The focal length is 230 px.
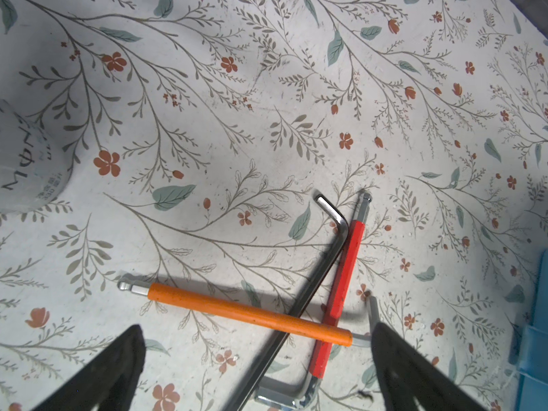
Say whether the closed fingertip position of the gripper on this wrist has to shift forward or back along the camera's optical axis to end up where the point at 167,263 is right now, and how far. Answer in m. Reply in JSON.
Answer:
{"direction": "forward", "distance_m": 0.076}

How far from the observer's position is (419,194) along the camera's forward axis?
25.7 cm

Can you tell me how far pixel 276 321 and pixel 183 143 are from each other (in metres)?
0.15

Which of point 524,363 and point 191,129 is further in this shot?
point 524,363

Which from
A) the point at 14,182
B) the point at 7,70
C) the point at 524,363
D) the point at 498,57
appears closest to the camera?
the point at 14,182

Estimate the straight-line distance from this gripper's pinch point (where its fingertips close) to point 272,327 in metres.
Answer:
0.09

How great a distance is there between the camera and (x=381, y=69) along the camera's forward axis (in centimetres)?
26.0

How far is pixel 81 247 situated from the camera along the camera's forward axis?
152mm

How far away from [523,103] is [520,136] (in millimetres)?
46

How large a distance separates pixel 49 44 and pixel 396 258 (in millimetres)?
338

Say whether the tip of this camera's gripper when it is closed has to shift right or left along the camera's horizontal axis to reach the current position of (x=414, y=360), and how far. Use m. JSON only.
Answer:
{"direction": "right", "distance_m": 0.052}

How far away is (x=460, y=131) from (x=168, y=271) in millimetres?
345

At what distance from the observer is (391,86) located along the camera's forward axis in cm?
26.2

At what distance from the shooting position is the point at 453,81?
29.5 cm

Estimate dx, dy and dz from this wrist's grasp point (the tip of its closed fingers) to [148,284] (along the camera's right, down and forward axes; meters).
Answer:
(-0.085, 0.003, 0.070)

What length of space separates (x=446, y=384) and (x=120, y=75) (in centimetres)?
24.3

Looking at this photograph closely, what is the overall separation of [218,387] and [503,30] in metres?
0.52

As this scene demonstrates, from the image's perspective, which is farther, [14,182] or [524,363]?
[524,363]

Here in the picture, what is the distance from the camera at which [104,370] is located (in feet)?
0.22

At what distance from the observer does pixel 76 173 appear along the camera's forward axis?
0.15 meters

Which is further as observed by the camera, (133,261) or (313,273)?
(313,273)

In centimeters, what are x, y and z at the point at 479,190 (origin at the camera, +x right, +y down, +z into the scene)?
(23.7, -1.6, 28.7)

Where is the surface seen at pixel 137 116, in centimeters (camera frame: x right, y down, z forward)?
(-10.7, -6.5, 17.3)

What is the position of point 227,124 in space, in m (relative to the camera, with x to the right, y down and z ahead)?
(-0.041, -0.065, 0.196)

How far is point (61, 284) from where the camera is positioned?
5.74 inches

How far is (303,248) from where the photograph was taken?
0.21 m

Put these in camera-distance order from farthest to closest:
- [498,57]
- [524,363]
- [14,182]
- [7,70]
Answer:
[498,57] → [524,363] → [7,70] → [14,182]
